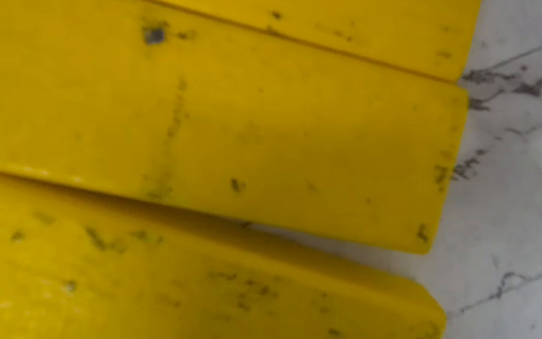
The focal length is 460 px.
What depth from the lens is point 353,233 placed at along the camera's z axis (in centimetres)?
8.0

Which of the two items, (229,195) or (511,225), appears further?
(511,225)

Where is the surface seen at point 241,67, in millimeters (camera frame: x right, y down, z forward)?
(-4, -15, 73)

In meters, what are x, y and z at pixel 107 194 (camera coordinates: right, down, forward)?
(-0.027, 0.004, 0.079)

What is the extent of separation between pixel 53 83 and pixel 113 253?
26 mm

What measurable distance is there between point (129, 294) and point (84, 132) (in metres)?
0.025

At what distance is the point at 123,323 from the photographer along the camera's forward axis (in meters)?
0.077

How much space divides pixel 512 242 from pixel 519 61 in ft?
0.123

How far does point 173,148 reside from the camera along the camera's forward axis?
0.245 ft

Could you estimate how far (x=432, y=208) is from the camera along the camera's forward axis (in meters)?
0.080

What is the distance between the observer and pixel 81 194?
0.077 metres

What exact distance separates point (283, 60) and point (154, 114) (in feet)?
0.072

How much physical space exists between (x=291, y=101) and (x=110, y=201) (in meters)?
0.033

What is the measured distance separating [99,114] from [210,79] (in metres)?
0.018

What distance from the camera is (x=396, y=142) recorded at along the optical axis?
7.7 centimetres

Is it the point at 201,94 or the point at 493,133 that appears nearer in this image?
the point at 201,94

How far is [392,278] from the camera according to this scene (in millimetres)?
89

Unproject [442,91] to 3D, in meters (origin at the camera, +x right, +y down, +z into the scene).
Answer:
(0.030, -0.013, 0.076)

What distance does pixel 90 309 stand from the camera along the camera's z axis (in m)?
0.076

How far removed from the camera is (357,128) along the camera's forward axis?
0.250 ft
